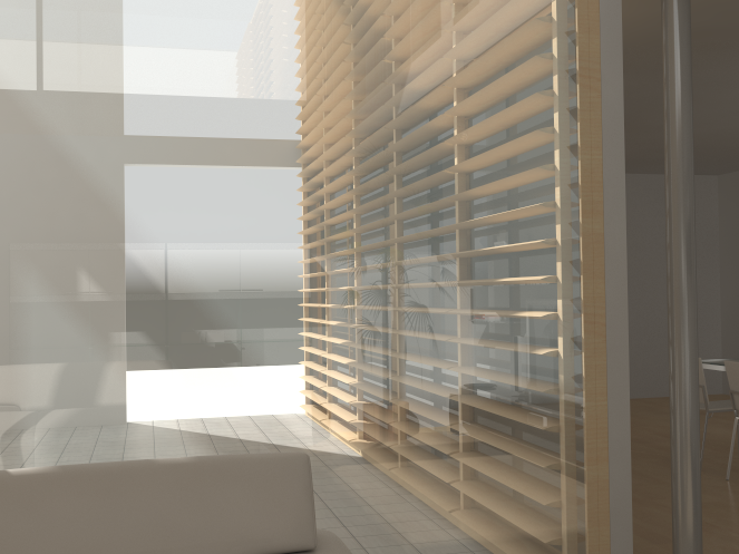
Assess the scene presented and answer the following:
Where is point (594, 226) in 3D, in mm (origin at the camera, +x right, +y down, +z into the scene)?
(914, -204, 3961)

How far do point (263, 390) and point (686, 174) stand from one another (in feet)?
6.28

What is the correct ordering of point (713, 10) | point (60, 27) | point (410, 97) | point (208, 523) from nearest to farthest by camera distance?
point (208, 523), point (60, 27), point (410, 97), point (713, 10)

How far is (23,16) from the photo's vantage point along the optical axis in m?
3.51

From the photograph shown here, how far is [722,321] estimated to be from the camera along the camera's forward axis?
11876 mm

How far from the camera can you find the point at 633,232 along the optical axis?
11682 mm

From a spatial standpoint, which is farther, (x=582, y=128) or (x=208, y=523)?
(x=582, y=128)

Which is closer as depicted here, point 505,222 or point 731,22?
point 505,222

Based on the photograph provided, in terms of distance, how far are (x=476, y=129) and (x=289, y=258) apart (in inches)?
35.2

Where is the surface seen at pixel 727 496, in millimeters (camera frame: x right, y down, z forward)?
(2233, 1373, 6038)

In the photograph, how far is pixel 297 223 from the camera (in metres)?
3.70

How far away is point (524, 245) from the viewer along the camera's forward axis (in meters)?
3.89

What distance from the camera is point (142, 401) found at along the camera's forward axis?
357 centimetres

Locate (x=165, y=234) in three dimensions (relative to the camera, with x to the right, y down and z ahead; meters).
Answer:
(-0.73, -0.15, 3.60)

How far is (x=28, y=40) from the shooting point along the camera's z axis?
351 cm

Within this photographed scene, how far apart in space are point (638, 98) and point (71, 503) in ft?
18.1

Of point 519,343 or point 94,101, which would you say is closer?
point 94,101

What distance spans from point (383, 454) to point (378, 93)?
4.51 ft

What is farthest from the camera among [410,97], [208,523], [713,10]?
[713,10]

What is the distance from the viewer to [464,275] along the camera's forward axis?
3.84 metres

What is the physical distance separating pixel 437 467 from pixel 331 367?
0.57 metres

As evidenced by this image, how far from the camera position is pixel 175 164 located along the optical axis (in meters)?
3.61

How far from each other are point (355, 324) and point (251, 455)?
3.16 feet
